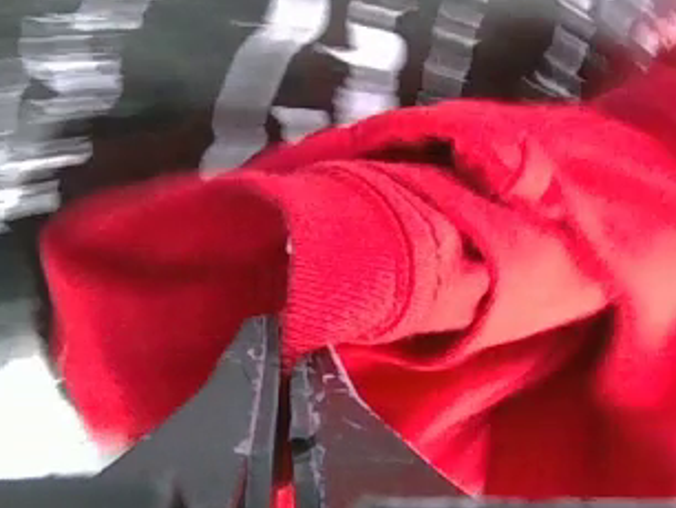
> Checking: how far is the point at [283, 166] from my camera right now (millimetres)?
198 millimetres
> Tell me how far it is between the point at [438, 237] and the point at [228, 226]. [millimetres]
39 millimetres
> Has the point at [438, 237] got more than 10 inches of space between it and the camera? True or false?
false
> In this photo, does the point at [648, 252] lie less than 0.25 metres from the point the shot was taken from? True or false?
true
